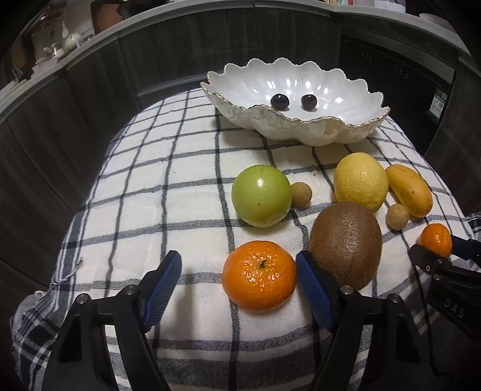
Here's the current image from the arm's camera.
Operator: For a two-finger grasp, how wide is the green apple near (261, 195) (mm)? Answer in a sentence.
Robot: The real-world width of the green apple near (261, 195) is close to 47 mm.
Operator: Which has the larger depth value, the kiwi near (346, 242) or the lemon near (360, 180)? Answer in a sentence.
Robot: Of the pair the kiwi near (346, 242) and the lemon near (360, 180), the one farther out is the lemon.
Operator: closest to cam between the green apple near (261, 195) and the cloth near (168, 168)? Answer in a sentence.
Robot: Between the green apple near (261, 195) and the cloth near (168, 168), the one that comes first in depth is the green apple.
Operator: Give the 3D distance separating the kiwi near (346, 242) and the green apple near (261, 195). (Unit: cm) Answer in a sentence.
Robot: As the crow flies, the kiwi near (346, 242) to the green apple near (261, 195) is 6.5 cm.
